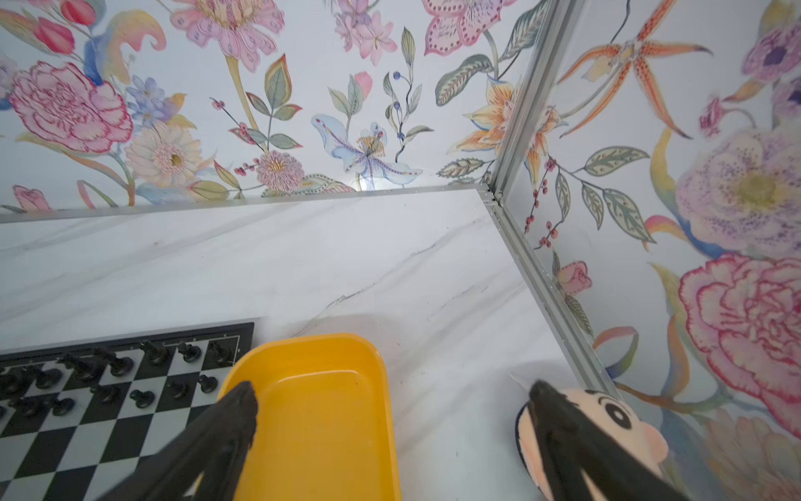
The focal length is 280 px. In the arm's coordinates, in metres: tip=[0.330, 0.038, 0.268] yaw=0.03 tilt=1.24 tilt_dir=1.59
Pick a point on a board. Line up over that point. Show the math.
Board: pixel (68, 456)
Going straight down, the gripper lands at: (381, 484)
Gap right in the image ≈ -0.301 m
Gap up in the image ≈ 0.021 m
Image right, in the arm's axes = (cos(yaw), sin(yaw)) = (cos(0.03), sin(0.03)) = (1.000, 0.030)
Image up, in the arm's axes = (-sin(yaw), cos(yaw)) = (-0.030, 1.000)
Move = gap right * image right + gap up * image up = -0.301 * (1.000, 0.030) + 0.021 * (-0.030, 1.000) = (-0.302, 0.012) m
Goal = tip + move = (0.330, 0.038) + (-0.302, 0.012) = (0.028, 0.050) m
Length of the move = sqrt((-0.302)^2 + 0.012^2) = 0.302 m
Lined up to begin with (within 0.02 m)? 0.302 >= 0.02, so no
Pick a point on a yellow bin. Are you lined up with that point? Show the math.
Yellow bin: pixel (321, 453)
Going straight down, the gripper lands at: (381, 484)
Gap right in the image ≈ -0.062 m
Gap up in the image ≈ 0.024 m
Image right, in the arm's axes = (cos(yaw), sin(yaw)) = (cos(0.03), sin(0.03)) = (1.000, 0.030)
Image up, in the arm's axes = (-sin(yaw), cos(yaw)) = (-0.030, 1.000)
Move = gap right * image right + gap up * image up = -0.062 * (1.000, 0.030) + 0.024 * (-0.030, 1.000) = (-0.063, 0.022) m
Goal = tip + move = (0.330, 0.038) + (-0.063, 0.022) = (0.267, 0.060) m
Length of the move = sqrt((-0.063)^2 + 0.022^2) = 0.067 m
Lined up (within 0.02 m)? 0.067 >= 0.02, so no
